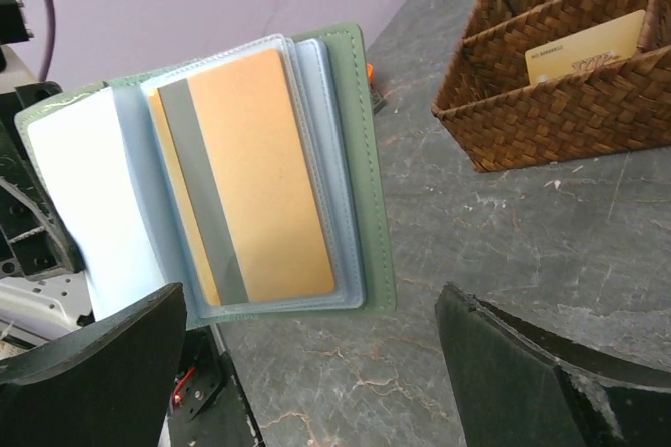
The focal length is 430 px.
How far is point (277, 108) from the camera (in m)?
0.136
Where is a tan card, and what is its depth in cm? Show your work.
Position in the image: (227, 130)
Edge pixels: (212, 69), (268, 300)
Size in the image = √((268 − 212)² + (300 − 69)²) = 238 px
Real size ≈ 8.1 cm
Distance from the camera = focal length × real size ÷ size in the image = 430 × 8.1 ÷ 238 = 14.6 cm
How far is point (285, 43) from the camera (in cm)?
13.0
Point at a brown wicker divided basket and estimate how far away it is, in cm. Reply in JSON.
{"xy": [661, 99], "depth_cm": 25.6}
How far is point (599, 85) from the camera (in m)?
0.268
